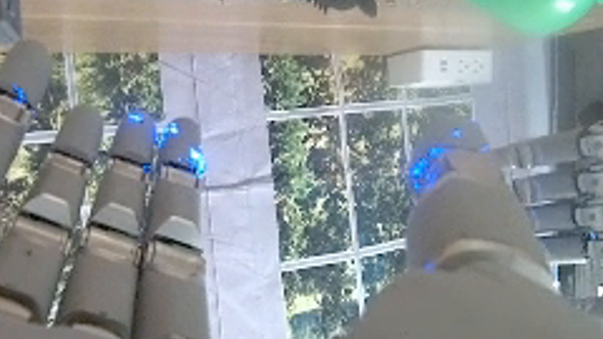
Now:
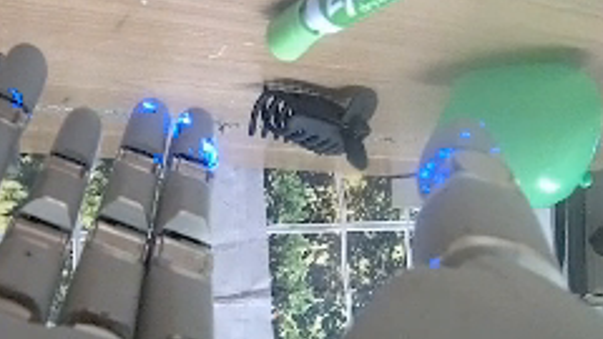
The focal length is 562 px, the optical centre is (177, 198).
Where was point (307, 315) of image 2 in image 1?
[309, 197]
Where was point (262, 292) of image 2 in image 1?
[264, 178]
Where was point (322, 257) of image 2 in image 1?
[322, 140]
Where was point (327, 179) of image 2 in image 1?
[324, 62]
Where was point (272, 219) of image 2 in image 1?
[271, 105]
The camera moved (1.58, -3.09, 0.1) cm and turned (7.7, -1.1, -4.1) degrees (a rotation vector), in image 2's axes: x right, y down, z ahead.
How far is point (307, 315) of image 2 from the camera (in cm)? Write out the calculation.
Same point in image 1: (309, 197)
Lens distortion: small, but non-square pixels can throw off triangulation
Depth ≈ 78.4 cm
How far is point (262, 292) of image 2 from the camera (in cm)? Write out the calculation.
Same point in image 1: (264, 178)
Lens distortion: small, but non-square pixels can throw off triangulation
Depth ≈ 76.3 cm
